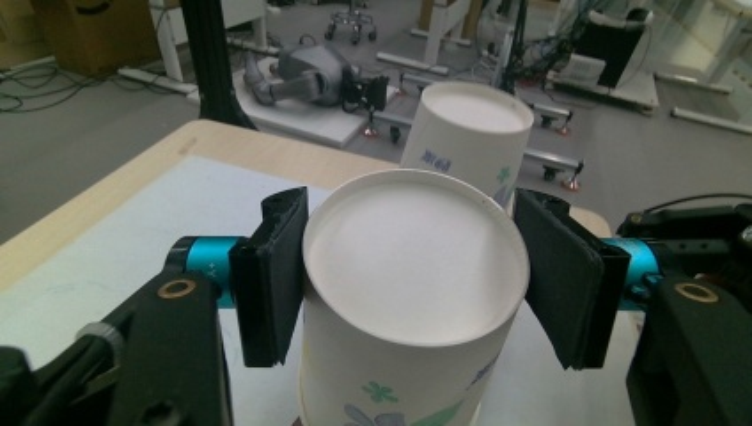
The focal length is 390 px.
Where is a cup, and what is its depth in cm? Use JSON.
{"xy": [415, 254], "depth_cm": 9.2}
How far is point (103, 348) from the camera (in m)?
0.064
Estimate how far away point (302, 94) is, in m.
1.778
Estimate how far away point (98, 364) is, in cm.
6.3
